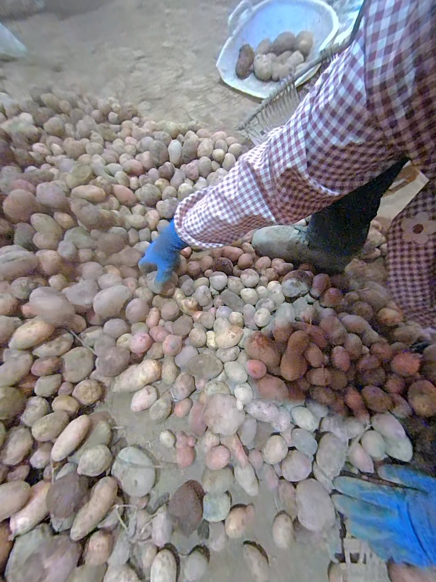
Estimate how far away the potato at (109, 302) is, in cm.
44.4
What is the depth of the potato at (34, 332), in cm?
37.6
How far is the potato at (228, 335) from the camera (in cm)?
44.4
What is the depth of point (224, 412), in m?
0.369
